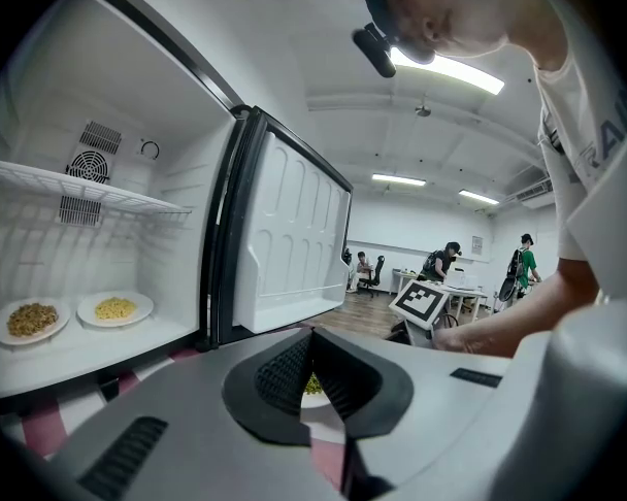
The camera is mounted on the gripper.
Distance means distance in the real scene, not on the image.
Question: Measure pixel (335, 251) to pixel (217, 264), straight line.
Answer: 357 mm

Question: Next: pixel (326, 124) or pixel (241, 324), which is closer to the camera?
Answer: pixel (241, 324)

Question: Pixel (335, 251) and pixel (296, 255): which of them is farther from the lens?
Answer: pixel (335, 251)

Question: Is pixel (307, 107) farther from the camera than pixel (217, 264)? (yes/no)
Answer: yes

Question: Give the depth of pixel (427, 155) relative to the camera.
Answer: 2644 mm

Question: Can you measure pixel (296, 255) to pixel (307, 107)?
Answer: 3102 mm

